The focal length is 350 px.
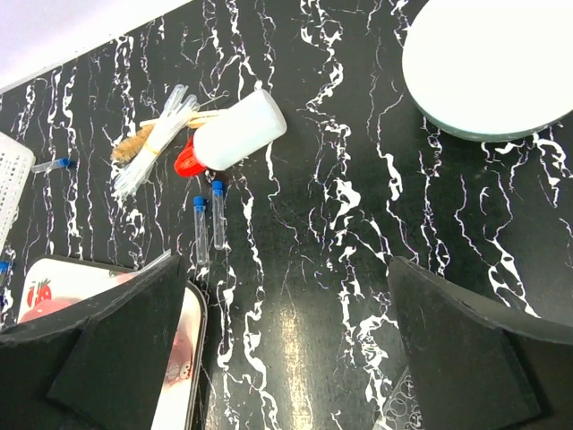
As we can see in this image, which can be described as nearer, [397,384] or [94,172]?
[397,384]

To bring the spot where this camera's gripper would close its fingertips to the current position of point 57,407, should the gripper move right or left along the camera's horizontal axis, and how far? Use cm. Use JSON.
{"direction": "left", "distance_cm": 4.4}

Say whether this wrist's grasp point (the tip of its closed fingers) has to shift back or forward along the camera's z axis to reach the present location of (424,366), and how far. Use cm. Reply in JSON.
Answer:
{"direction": "back", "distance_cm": 3.9}

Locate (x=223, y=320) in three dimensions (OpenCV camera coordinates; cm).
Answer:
(-8.2, 12.4, 42.9)

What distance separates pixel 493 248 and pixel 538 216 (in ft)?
0.158

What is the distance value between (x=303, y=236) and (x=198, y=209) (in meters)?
0.148

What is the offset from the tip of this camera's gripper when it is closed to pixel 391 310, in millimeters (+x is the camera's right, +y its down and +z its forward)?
(105, 74, 207)

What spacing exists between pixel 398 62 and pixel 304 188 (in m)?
0.177

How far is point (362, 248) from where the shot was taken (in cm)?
37.8

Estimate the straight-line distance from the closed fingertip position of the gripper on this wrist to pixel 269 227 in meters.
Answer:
0.276

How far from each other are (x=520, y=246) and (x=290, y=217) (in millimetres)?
235

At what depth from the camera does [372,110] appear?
397 mm

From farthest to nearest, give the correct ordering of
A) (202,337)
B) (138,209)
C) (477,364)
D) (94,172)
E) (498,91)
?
(94,172) > (138,209) > (202,337) > (498,91) > (477,364)

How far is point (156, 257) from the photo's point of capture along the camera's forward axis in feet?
1.589

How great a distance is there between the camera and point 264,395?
0.395 meters

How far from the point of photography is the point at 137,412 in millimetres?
102

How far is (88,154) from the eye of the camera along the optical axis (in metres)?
0.571

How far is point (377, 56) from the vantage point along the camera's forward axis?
40.4cm

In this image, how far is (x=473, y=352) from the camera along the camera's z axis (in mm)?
81

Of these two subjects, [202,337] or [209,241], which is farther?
[209,241]

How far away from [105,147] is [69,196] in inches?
4.12

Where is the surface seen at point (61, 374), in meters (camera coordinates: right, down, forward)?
(-0.045, 0.031, 0.069)

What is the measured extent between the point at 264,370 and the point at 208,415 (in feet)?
0.313

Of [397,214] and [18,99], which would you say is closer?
[397,214]

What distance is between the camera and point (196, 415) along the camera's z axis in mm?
424

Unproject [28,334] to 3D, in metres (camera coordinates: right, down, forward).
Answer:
(-0.053, 0.024, 0.071)

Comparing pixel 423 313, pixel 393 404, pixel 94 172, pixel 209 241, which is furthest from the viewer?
pixel 94 172
